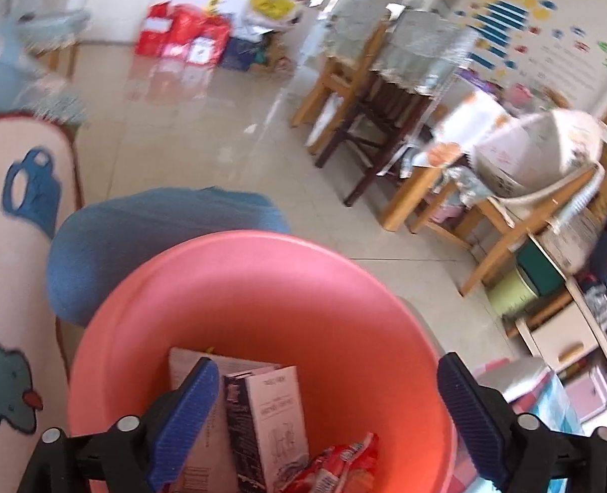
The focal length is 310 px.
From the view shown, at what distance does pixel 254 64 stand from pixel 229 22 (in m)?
0.55

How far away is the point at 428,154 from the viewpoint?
1.13m

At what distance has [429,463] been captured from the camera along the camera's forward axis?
0.463ft

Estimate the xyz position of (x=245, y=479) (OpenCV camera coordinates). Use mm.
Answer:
(-46, 164, 171)

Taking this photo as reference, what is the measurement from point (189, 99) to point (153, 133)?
21.94 inches

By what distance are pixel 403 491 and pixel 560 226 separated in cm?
145.1

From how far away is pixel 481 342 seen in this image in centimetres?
111.7

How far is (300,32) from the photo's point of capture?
8.948ft

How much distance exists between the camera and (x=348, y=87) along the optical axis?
4.838 feet

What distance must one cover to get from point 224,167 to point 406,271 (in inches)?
34.11

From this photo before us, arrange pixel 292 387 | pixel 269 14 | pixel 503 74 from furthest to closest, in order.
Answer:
pixel 269 14 → pixel 503 74 → pixel 292 387

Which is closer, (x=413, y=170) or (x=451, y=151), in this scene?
(x=451, y=151)

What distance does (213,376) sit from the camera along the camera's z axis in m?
0.10

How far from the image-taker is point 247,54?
2.38m

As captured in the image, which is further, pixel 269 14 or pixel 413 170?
pixel 269 14

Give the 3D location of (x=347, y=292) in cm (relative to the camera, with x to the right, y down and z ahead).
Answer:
(3.3, 3.5, 22.9)

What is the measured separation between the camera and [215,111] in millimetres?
1597

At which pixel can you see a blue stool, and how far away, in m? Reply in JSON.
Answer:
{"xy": [140, 238], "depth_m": 0.222}

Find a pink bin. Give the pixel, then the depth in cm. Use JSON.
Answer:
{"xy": [252, 280], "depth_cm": 21.9}

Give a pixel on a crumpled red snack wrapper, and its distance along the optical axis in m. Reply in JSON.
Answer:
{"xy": [337, 475], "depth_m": 0.154}
